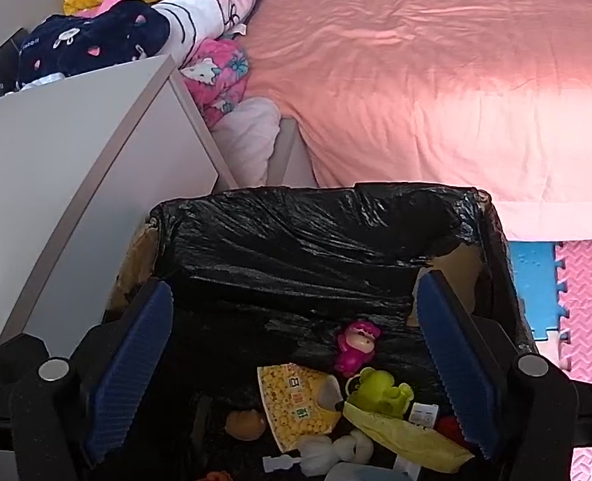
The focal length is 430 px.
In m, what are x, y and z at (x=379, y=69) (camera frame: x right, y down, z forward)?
(0.163, -0.327, 0.770)

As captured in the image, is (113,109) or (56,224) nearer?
(56,224)

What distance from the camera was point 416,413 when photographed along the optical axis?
15.48 inches

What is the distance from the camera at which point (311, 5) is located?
999 millimetres

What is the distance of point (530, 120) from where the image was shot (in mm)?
678

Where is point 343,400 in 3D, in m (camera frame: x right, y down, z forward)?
(0.050, 0.173, 0.436)

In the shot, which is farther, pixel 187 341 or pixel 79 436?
pixel 187 341

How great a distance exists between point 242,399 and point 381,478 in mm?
182

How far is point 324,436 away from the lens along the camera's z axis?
418mm

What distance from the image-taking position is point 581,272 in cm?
87.1

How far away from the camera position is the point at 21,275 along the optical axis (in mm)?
271

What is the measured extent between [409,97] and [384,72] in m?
0.07

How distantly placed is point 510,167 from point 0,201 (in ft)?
2.70

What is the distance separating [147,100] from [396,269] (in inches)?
11.52

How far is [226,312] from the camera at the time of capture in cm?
45.5

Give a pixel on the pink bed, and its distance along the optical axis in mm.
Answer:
(538, 67), 664 mm

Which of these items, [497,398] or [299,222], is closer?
[497,398]

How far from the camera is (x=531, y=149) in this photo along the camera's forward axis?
28.01 inches
